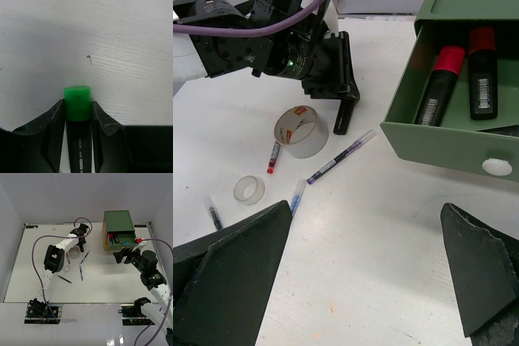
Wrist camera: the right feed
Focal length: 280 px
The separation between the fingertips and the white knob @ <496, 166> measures 12 centimeters.
